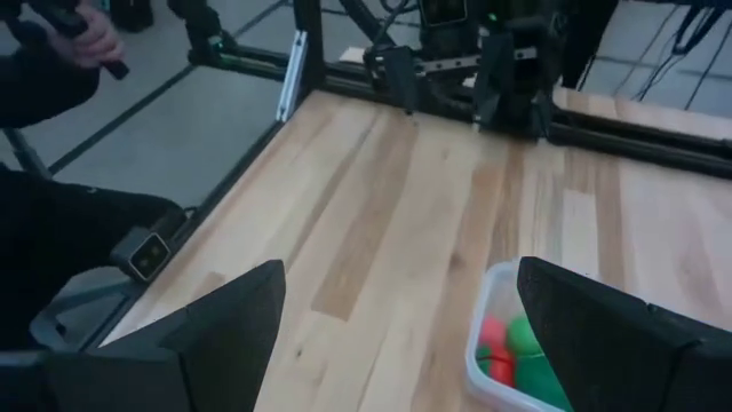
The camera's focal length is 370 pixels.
**Question:** Along the optical axis, what's the offset from point (582, 292) to point (124, 317)?
**Answer:** ~12.8 inches

**Question:** Nearer to camera: the tub @ (516, 350), or point (508, 216)?
**Answer:** The tub @ (516, 350)

**Question:** For point (589, 117) and point (661, 371), how much farther from the camera is the first?
**Answer:** ~22.2 inches

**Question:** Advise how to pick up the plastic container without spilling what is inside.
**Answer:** Grip it gently by its rim or side and keep it level while lifting.

**Question:** Does point (356, 201) lie beyond 9 inches of the camera? Yes or no?
**Answer:** Yes

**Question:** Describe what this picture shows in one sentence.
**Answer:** Two dark gripper fingers reach over a striped wooden tabletop toward a clear plastic container holding red and green objects, with black frame equipment at the back and a person in dark clothing at the left.

